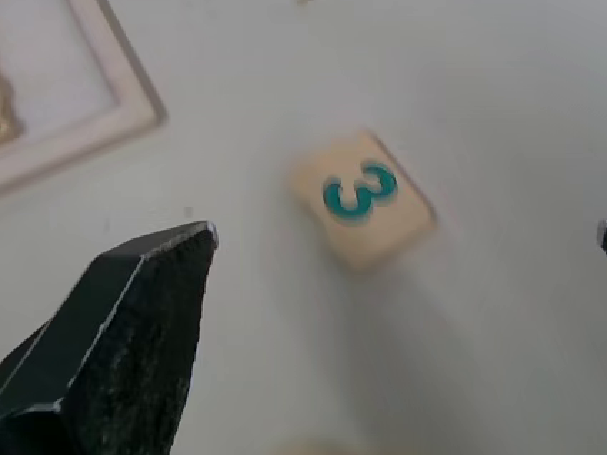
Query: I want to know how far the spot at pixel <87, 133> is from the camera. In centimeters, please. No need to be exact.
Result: About 17 centimeters
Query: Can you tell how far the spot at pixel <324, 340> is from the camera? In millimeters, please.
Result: About 139 millimeters
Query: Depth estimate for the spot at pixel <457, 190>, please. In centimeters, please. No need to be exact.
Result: About 15 centimeters
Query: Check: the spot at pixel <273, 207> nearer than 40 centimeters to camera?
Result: Yes
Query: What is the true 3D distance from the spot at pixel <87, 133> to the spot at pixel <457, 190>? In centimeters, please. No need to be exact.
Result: About 11 centimeters
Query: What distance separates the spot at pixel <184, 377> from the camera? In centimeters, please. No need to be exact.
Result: About 9 centimeters
